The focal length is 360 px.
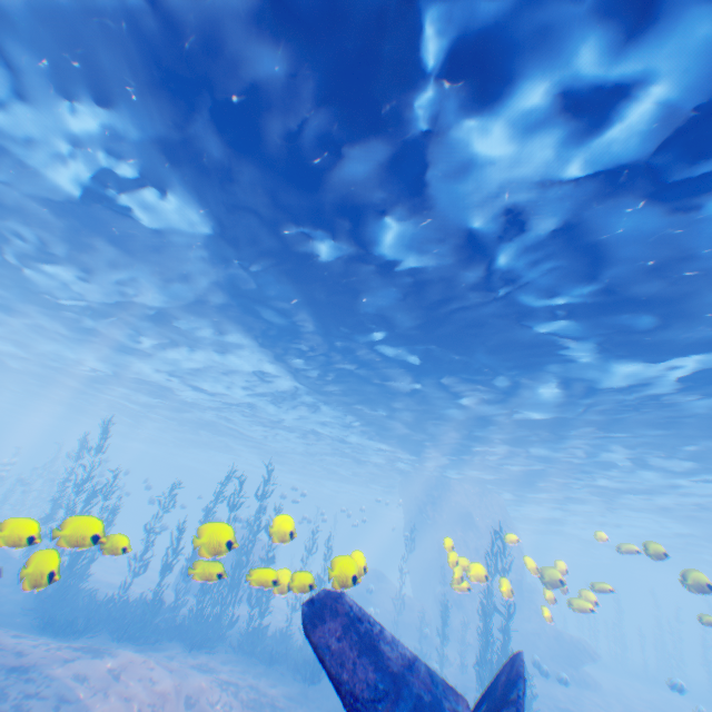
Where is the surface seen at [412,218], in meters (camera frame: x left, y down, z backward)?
(-1.45, -3.55, -9.21)

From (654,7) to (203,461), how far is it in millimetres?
69728

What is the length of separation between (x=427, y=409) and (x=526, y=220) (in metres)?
13.3

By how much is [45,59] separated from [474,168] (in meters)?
9.56

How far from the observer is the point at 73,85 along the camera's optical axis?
802 centimetres

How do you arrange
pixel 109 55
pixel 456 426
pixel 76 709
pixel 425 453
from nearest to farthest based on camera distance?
pixel 109 55 → pixel 76 709 → pixel 456 426 → pixel 425 453

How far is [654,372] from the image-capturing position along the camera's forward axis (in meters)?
12.7

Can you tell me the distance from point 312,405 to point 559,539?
50.4 metres

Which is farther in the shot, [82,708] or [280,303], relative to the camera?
[280,303]

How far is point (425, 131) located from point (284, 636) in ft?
74.2

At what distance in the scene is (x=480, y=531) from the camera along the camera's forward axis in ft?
104

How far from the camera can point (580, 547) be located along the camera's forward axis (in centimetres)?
5672

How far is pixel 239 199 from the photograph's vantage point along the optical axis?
988cm

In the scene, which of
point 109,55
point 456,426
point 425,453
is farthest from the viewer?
point 425,453

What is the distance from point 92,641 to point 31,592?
15.4ft

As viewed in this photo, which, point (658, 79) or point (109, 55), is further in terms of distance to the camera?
point (109, 55)

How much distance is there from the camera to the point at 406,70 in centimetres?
646

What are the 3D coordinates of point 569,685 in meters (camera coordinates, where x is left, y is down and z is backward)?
(-14.78, 22.89, -24.70)

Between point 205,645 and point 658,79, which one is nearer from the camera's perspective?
point 658,79

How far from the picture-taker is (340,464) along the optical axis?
39219mm

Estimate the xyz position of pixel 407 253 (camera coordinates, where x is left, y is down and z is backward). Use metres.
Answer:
(-1.49, -2.97, -10.27)

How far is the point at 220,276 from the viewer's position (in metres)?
13.2

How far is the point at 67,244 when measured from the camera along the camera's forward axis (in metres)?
13.5
